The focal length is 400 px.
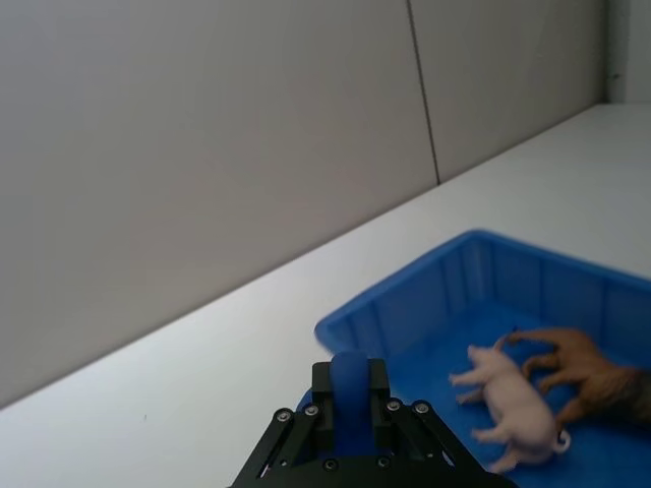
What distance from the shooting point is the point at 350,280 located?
47.6 cm

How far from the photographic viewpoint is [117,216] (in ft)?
1.411

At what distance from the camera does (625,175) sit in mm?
510

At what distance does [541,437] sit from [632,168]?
46.0 cm

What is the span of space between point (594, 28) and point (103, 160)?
2.655ft

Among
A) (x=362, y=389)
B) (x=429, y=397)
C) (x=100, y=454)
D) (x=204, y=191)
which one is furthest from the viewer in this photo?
(x=204, y=191)

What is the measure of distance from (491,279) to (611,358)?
10.3 cm

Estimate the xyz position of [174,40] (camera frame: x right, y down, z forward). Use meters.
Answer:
(-0.160, -0.208, 0.417)

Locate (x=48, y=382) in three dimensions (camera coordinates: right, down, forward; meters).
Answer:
(-0.301, 0.157, 0.429)

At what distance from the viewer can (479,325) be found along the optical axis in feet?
1.105

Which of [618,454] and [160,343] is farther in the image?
[160,343]

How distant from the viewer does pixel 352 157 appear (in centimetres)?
56.1

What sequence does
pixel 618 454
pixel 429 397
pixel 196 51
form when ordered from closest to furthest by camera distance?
pixel 618 454, pixel 429 397, pixel 196 51

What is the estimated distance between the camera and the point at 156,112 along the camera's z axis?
16.82 inches

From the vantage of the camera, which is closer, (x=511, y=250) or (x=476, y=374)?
(x=476, y=374)

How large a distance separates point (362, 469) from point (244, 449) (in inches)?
8.30

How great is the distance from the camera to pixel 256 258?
528 mm

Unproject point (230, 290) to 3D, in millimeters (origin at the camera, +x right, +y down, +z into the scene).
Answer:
(-125, 67, 516)

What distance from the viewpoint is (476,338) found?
325 millimetres

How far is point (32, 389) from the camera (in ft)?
1.385

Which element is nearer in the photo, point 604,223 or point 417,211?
point 604,223

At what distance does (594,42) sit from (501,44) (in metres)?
0.228

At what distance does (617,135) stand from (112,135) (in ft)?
2.304
